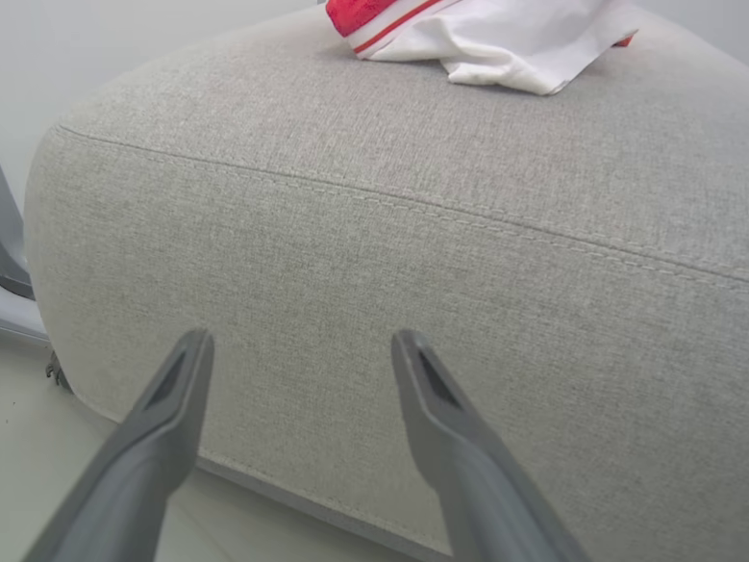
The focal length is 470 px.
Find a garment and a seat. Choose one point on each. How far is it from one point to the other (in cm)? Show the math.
Garment: at (515, 33), depth ≈ 25.5 cm
Seat: at (644, 244), depth ≈ 18.9 cm
Gap across the image ≈ 12.8 cm
Depth gap = 25.5 - 18.9 = 6.6 cm
Total distance = sqrt(gap across the image^2 + depth gap^2) = sqrt(12.8^2 + 6.6^2) = 14.4 cm
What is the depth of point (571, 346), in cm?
19.6
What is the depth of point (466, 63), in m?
0.261
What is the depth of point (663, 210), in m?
0.194
